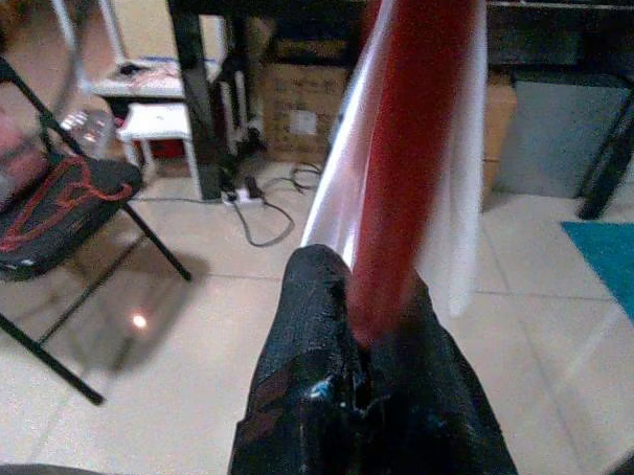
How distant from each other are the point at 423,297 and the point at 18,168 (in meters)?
1.041

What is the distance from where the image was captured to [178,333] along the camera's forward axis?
1074mm

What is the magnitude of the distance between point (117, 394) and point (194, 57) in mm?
929

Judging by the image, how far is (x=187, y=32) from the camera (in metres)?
1.177

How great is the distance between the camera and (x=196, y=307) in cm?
114.2

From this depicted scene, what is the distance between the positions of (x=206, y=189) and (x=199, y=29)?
0.529m

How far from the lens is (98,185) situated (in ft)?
2.941

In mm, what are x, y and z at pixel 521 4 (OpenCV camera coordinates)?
(520, -592, 1060)

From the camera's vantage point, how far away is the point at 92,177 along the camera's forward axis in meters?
0.919

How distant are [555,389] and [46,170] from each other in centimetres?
126.0

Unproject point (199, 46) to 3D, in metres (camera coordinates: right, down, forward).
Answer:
(-0.341, -0.552, 1.203)

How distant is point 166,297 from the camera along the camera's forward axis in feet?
3.842

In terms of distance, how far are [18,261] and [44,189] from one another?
20.0cm

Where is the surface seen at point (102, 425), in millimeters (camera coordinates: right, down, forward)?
(-460, 401, 897)

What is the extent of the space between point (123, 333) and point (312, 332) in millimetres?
1154

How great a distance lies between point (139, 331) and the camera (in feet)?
3.544

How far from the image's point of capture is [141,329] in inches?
42.75

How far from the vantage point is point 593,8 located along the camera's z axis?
1.043 metres
